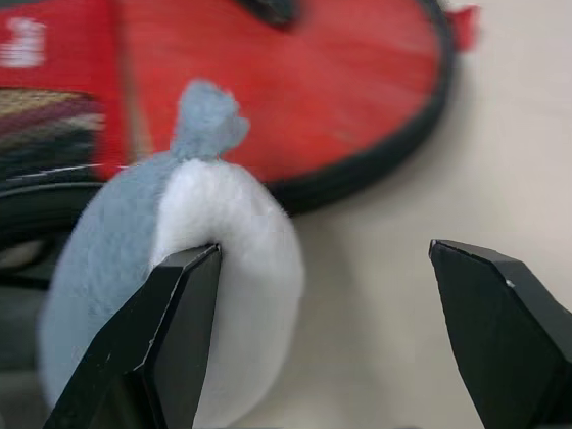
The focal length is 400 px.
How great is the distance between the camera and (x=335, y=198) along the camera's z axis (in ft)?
0.513

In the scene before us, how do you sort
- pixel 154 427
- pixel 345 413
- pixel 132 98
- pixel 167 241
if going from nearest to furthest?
pixel 154 427 → pixel 167 241 → pixel 345 413 → pixel 132 98

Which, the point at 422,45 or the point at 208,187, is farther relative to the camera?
the point at 422,45

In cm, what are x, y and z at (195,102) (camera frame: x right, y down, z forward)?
(-2.2, -2.8, 10.0)

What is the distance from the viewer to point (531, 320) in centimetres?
6.5

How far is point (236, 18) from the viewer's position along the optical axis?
197 mm

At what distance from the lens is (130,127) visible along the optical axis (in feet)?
0.553

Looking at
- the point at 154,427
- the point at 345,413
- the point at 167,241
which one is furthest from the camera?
the point at 345,413

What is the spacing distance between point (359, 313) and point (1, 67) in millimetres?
185

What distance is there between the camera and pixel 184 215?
9.3cm

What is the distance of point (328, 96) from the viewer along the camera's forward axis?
17.8 centimetres

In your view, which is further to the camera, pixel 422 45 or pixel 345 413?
pixel 422 45

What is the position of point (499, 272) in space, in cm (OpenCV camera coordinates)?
(3.9, 1.1, 7.5)

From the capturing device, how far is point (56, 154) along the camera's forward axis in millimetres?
161

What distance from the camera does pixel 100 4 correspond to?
0.196 metres

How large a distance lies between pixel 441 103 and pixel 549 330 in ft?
0.435

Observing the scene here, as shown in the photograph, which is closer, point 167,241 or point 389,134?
point 167,241

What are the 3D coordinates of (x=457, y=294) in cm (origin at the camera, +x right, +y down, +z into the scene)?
(3.8, 1.8, 9.0)

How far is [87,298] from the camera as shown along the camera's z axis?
9.8 centimetres

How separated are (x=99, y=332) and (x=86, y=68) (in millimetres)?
153

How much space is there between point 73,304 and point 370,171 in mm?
111

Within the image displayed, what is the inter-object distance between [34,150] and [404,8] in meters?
0.181

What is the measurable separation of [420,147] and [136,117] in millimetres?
120
